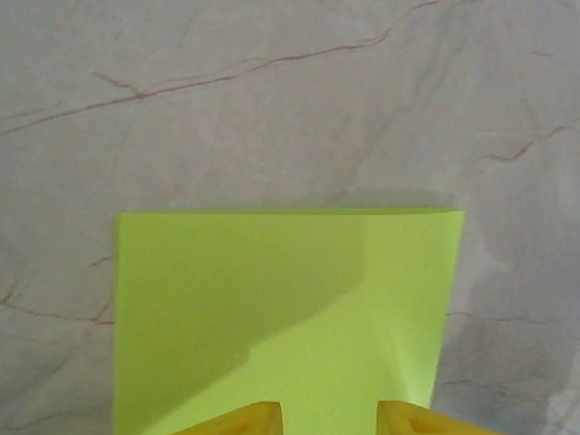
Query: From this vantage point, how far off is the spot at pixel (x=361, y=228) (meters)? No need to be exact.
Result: roughly 0.12m
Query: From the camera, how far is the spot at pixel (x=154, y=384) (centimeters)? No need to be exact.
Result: roughly 10cm
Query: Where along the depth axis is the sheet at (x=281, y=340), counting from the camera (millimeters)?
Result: roughly 113mm
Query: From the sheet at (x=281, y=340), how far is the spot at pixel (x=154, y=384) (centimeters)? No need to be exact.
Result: roughly 3cm
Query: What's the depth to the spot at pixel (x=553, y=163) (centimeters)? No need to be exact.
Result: roughly 18cm
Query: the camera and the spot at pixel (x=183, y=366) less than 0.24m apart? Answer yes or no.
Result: yes
